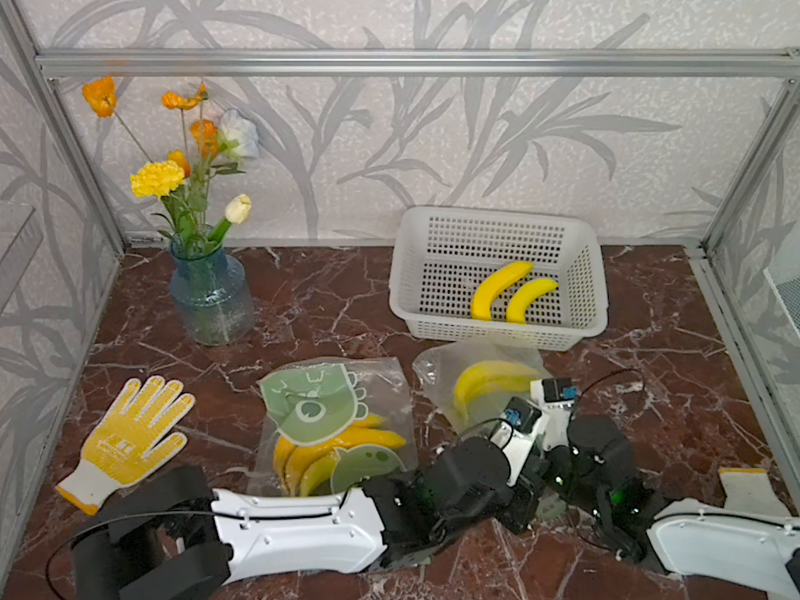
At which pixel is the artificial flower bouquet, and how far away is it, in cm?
(181, 182), 87.9 cm
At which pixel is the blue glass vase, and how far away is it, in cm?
(210, 295), 100.3 cm
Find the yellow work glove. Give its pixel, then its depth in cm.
(136, 437), 95.8 cm
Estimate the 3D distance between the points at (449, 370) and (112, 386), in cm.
55.7
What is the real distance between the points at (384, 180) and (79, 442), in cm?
67.7
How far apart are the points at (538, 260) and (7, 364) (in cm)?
90.4
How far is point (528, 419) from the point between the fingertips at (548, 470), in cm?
14.0
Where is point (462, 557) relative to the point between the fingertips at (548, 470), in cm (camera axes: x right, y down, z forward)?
-9.9, 14.0, 7.4
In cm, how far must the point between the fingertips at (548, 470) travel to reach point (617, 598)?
21.2
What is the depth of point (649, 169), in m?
1.152
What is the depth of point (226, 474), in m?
0.928
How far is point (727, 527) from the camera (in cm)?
56.4
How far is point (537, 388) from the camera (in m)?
0.814
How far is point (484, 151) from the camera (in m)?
1.124
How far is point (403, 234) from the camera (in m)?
1.127
